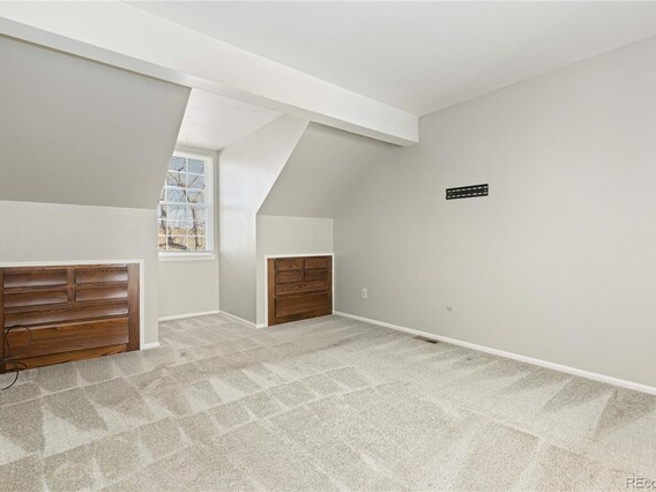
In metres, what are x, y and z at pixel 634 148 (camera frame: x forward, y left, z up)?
(2.47, -2.17, 0.69)

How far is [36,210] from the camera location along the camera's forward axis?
308cm

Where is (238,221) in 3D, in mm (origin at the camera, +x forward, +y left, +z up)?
(4754, 1204, 334)

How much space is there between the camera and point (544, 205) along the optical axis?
2.93 m

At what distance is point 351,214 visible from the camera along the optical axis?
4838 millimetres

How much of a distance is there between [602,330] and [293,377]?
7.80 feet

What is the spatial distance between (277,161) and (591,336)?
333 centimetres

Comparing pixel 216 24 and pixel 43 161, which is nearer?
pixel 216 24

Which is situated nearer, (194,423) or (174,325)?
(194,423)

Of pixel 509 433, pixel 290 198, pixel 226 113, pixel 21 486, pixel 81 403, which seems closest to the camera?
pixel 21 486

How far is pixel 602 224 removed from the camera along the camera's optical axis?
2630 mm

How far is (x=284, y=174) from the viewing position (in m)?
4.01

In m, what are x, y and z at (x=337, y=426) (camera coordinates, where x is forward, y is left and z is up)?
(2.05, -0.06, -1.05)

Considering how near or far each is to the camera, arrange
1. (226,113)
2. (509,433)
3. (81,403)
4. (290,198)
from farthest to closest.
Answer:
(290,198), (226,113), (81,403), (509,433)

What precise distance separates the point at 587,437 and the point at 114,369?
133 inches

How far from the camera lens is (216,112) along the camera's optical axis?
3.71 meters

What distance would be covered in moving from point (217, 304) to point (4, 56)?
3.75m

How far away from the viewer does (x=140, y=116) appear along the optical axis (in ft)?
8.75

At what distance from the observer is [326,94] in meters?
3.06

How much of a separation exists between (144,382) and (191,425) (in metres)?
0.85

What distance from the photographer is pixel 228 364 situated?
3.08 meters

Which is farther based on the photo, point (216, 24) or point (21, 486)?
point (216, 24)

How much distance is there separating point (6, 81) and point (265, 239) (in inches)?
108
